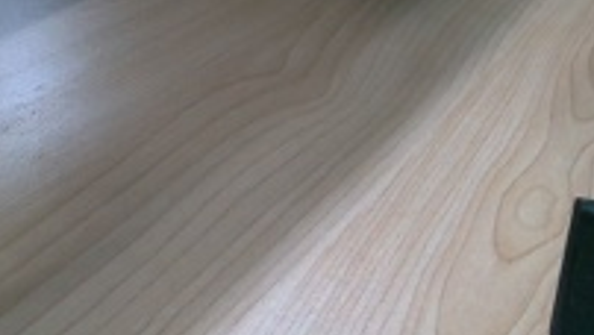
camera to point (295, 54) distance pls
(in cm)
Roughly 29.5 centimeters.
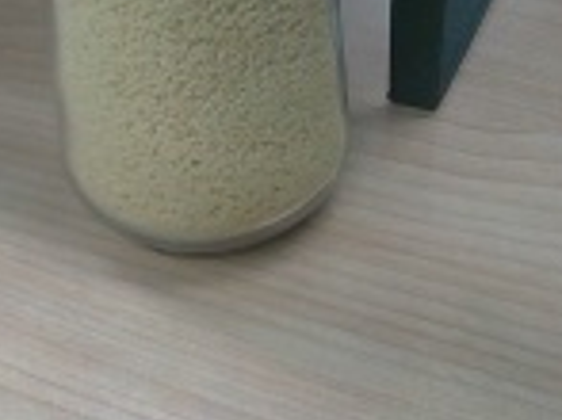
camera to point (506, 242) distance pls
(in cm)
Roughly 18.6 centimeters.
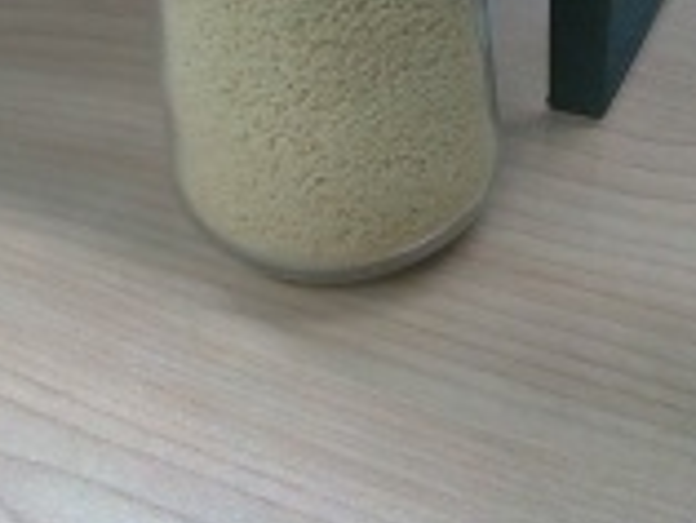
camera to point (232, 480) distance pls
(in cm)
Roughly 15.9 centimeters.
